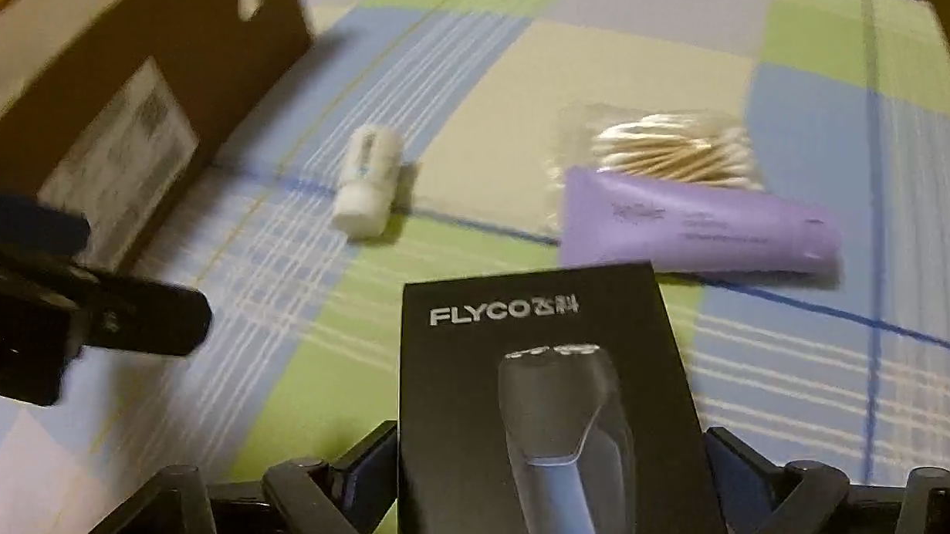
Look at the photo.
**Question:** Give your best guess for how wide the purple tube is. Answer in centimeters.
**Answer:** It measures about 3.5 centimetres.

**Question:** What's the camera's distance to the purple tube, in centimeters?
**Answer:** It's about 22.5 centimetres away.

